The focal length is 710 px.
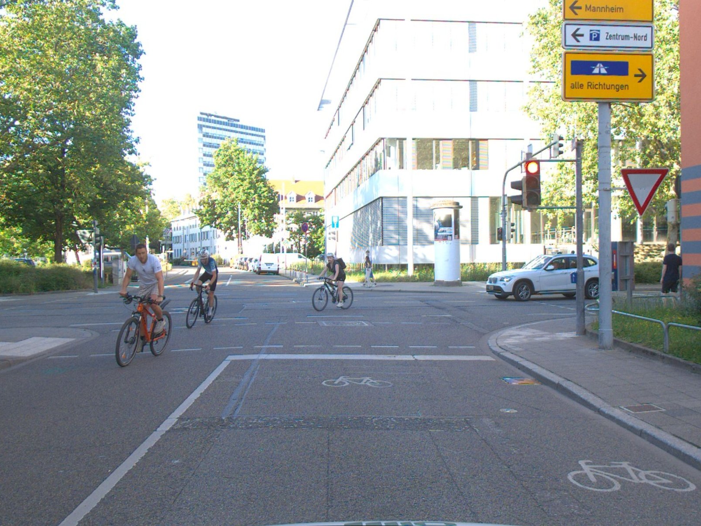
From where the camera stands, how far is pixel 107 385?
927 centimetres

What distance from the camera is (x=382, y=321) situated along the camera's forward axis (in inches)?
667

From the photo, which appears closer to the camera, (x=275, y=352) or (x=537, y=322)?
(x=275, y=352)

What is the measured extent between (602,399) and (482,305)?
1413cm

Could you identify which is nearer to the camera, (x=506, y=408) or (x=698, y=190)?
(x=506, y=408)

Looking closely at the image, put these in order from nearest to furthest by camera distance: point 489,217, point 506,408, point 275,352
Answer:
point 506,408 < point 275,352 < point 489,217

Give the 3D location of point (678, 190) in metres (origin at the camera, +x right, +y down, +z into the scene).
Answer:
(8.73, -1.84, 18.66)

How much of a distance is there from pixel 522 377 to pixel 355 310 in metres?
11.0

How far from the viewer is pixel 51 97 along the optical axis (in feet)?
107

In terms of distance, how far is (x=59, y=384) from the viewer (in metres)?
9.68

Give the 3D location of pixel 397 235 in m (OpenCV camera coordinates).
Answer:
(3.13, -1.75, 47.20)

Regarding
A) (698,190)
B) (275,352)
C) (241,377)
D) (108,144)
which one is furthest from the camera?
(108,144)

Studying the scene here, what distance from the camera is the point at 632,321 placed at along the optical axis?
42.2 feet

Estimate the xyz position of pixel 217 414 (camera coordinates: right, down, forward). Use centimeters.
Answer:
(-134, 147, 722)

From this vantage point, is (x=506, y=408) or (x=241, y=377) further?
(x=241, y=377)

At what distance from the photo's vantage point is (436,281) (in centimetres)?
3660

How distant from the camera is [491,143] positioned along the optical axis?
47902 mm

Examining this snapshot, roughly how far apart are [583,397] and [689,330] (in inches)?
153

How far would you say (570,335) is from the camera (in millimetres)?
13298

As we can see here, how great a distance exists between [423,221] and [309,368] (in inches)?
1496

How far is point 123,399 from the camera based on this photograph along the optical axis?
8127 mm

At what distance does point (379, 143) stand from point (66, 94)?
20.8 meters

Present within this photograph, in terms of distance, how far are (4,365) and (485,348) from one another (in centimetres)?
796
